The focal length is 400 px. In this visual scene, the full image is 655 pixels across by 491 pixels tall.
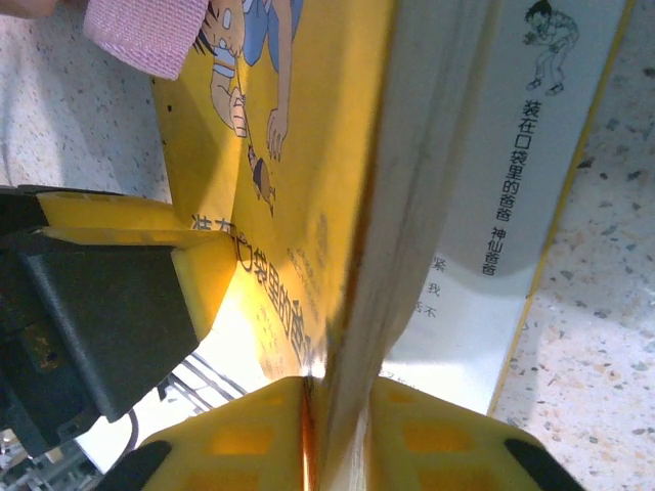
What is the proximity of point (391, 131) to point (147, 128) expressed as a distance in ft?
0.467

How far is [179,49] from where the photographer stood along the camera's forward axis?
0.420 feet

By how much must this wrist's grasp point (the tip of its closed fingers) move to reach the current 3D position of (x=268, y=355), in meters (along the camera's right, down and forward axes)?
(-0.030, 0.015, 0.094)

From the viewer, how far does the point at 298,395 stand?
0.080 meters

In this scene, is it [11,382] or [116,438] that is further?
[116,438]

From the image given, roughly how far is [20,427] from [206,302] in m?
0.061

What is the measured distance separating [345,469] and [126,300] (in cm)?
7.6

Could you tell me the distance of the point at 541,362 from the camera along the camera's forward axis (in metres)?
0.113

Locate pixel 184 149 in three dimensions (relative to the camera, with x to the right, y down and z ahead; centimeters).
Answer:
(-5.7, -3.9, 15.8)

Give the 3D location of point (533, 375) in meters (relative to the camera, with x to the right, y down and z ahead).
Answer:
(0.060, 0.037, 0.117)

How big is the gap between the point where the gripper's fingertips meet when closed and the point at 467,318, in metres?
0.052

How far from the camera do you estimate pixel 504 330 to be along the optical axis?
11.6cm

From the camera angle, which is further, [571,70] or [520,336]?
[520,336]

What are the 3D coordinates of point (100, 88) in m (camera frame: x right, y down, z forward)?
(-0.110, -0.077, 0.191)

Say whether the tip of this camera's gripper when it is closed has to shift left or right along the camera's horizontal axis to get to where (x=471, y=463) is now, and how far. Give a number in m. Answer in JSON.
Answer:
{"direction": "right", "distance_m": 0.019}

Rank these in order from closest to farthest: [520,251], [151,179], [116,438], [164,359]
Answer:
[520,251], [164,359], [151,179], [116,438]

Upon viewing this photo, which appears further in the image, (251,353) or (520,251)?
(251,353)

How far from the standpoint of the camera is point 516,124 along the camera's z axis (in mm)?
92

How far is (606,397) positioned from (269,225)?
10.7 centimetres

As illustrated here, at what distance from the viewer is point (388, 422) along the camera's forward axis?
69 mm

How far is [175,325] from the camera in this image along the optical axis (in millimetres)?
128

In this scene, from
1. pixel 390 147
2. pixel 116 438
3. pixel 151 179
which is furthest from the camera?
pixel 116 438

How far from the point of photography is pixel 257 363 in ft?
0.687

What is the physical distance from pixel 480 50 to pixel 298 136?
0.045m

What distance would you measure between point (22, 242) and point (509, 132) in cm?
12.9

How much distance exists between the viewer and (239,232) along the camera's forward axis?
0.151 m

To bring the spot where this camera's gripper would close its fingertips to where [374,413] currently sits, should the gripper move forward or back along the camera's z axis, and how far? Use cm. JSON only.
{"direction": "back", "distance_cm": 2.1}
